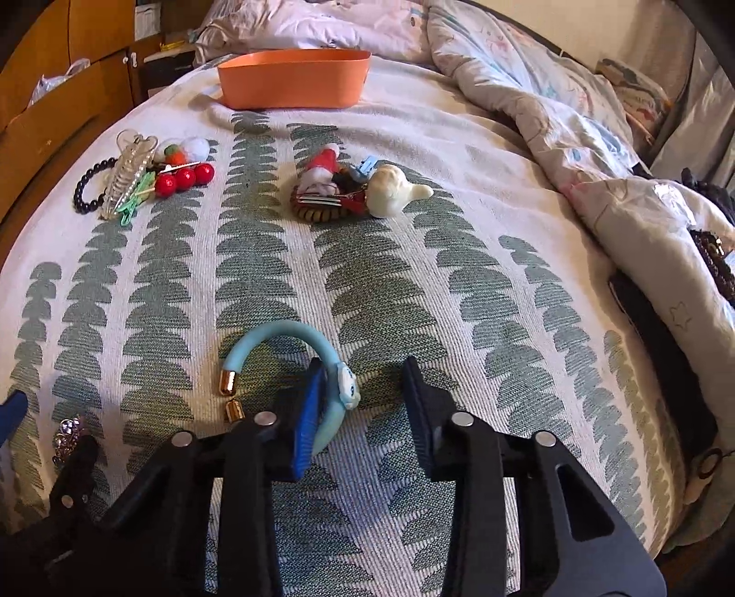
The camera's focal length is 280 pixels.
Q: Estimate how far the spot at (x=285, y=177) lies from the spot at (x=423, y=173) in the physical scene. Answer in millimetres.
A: 119 millimetres
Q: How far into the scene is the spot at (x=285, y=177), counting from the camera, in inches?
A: 8.4 inches
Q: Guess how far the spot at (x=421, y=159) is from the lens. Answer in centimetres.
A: 24.1 centimetres
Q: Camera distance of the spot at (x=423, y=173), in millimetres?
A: 233 millimetres
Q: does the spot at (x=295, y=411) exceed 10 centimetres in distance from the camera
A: no
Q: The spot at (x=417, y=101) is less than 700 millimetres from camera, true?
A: yes
